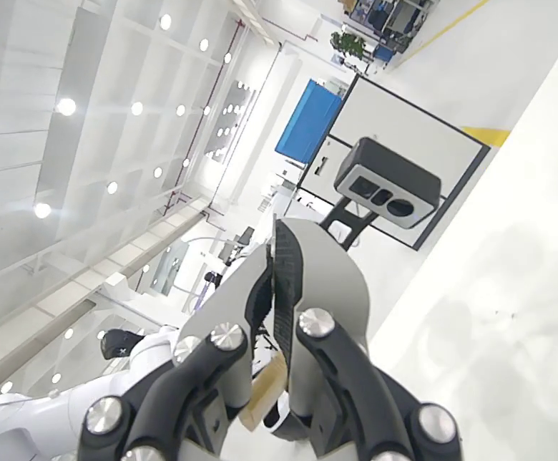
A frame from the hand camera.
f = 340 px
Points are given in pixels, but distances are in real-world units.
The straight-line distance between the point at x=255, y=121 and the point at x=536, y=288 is 6.2 metres.
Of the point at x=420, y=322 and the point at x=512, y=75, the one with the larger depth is the point at x=512, y=75.
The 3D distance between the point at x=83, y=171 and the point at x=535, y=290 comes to 4.9 metres.
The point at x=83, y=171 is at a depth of 4.3 metres.
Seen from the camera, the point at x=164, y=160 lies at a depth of 5.8 metres.
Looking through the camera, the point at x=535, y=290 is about 0.3 metres away.
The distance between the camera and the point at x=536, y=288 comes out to 0.3 metres.
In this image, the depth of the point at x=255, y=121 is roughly 6.1 metres.
